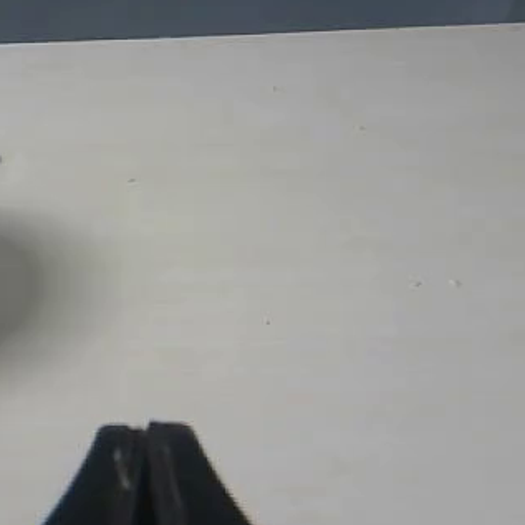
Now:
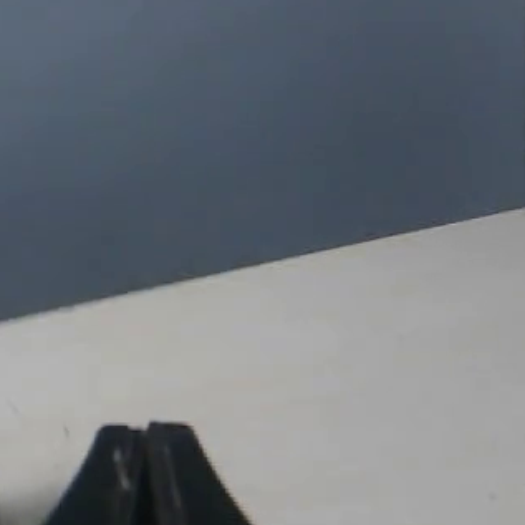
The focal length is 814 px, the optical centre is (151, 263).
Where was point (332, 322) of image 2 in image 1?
[295, 100]
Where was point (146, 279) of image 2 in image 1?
[104, 36]
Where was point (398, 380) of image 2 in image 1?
[350, 166]
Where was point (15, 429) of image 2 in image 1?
out of view
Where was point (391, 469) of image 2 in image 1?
[326, 245]
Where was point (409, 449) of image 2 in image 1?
[348, 230]
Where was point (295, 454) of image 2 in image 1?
[233, 217]
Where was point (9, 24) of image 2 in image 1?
out of view
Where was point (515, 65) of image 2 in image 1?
out of view
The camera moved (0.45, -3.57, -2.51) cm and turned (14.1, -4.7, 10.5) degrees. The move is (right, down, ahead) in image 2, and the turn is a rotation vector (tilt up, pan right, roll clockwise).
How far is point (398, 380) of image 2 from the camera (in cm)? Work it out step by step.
Same point in image 1: (350, 166)
Lens distortion: small
Corrected for the turn = (350, 166) rotated by (-14.1, 4.7, -10.5) degrees = (418, 325)
Shift in y = 325 − 380 = -55 px
Pixels from centre = 325 − 263 = 62 px
Depth = (focal length × move down − pixels from centre × move ahead) / shift = (814 × (-3.57) − 62 × (-2.51)) / (-55) = (-2905.98 − (-155.62)) / (-55) = -2750.36 / (-55) = 50.0 cm
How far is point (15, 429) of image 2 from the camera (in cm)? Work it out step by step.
Same point in image 1: out of view, so can't triangulate
Estimated depth ≈ 55.1 cm
